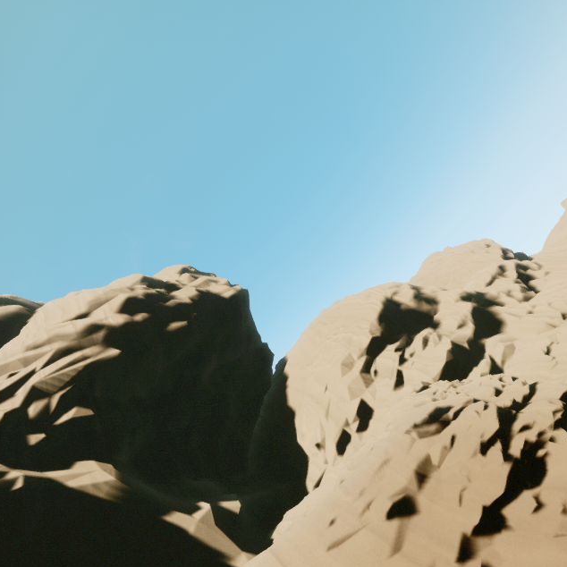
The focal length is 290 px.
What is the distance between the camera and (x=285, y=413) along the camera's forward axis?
22.3 metres

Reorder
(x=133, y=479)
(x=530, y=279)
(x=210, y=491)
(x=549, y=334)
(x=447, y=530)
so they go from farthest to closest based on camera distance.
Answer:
(x=530, y=279)
(x=549, y=334)
(x=210, y=491)
(x=133, y=479)
(x=447, y=530)

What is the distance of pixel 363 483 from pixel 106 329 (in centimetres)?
2223

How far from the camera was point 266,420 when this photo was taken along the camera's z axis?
23185 mm

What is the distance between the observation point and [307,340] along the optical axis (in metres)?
26.2

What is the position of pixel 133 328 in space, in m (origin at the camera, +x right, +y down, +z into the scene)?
(-13.44, 4.11, 25.59)

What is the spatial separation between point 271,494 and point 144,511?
24.1 feet

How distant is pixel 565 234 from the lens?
42062mm

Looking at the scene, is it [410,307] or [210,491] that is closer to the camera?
[210,491]

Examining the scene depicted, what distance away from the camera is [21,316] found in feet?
110

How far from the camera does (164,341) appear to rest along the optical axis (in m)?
25.8

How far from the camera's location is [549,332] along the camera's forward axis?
2072cm

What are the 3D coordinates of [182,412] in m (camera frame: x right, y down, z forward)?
(-8.24, 10.62, 23.32)

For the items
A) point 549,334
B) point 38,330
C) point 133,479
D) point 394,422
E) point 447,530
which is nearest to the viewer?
point 447,530

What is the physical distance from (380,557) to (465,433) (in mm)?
5163

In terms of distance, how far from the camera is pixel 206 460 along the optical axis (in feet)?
69.5

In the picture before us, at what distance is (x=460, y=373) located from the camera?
17.6 metres

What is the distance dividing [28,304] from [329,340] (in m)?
39.4

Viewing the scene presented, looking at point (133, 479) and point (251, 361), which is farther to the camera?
point (251, 361)

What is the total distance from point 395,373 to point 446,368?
294cm

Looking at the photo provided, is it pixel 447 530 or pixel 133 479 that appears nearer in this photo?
pixel 447 530

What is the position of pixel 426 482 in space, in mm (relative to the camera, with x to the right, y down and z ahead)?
(5054, 7079, 10129)

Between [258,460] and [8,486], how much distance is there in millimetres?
13649
